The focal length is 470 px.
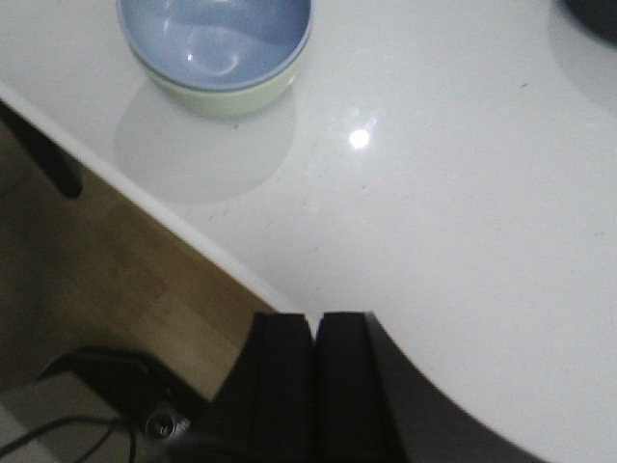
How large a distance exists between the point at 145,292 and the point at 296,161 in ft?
2.84

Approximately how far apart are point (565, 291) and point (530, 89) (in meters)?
0.17

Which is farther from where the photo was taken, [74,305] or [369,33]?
[74,305]

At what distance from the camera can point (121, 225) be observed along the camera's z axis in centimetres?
118.3

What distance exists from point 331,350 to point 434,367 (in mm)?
234

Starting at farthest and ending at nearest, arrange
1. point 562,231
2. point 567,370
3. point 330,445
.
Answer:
1. point 562,231
2. point 567,370
3. point 330,445

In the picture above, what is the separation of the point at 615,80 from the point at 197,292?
0.93 m

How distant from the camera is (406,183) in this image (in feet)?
1.19

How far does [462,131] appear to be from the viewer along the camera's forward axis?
380 mm

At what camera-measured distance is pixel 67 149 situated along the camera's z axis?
0.37 m

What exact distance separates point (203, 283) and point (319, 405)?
107.7 cm

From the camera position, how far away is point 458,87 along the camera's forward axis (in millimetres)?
397

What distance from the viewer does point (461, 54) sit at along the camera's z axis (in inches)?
16.15

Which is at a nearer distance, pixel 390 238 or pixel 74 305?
pixel 390 238

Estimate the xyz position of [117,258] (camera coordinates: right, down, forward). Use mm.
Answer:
(-454, 93, 1151)

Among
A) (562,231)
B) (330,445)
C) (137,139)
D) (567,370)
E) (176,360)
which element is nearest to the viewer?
(330,445)

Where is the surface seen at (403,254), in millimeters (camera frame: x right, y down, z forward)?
(70, 24, 340)

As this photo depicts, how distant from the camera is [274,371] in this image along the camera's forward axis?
8.9cm

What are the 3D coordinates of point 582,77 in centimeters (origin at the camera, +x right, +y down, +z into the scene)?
(23.3, -12.0, 40.3)

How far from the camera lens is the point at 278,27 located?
37.9 cm

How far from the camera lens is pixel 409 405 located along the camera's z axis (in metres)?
0.08

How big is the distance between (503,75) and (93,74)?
34.2 centimetres
